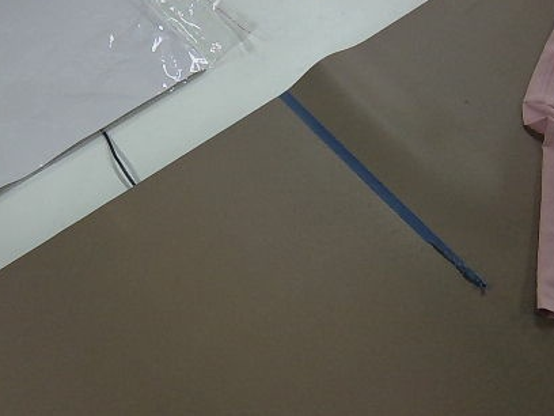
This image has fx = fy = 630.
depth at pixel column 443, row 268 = 0.49 metres.
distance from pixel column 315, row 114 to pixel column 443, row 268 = 0.18 metres.
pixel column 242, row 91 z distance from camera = 0.73 metres.
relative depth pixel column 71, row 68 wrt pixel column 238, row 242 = 0.25 metres.
